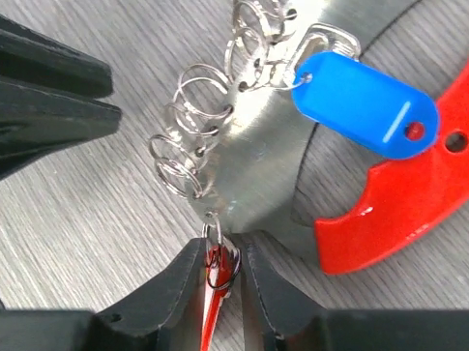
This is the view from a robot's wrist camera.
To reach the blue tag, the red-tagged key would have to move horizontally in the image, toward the right.
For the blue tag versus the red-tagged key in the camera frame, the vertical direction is up.
